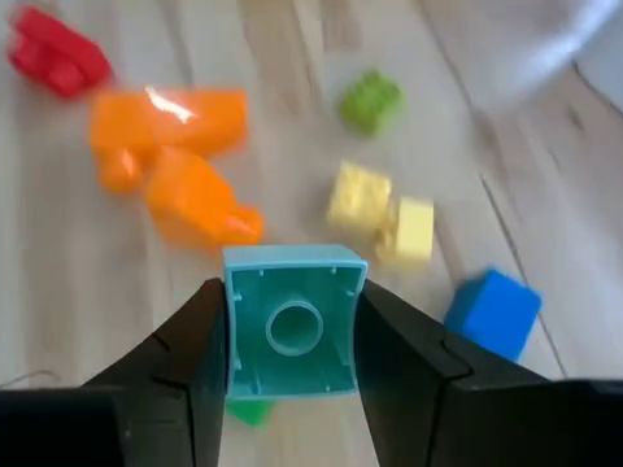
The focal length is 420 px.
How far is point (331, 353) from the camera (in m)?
0.096
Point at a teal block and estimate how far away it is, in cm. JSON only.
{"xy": [288, 334], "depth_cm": 9.4}
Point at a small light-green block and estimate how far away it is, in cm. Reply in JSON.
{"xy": [370, 100], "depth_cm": 27.3}
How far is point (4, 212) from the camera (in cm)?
26.3
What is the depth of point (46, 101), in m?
0.291
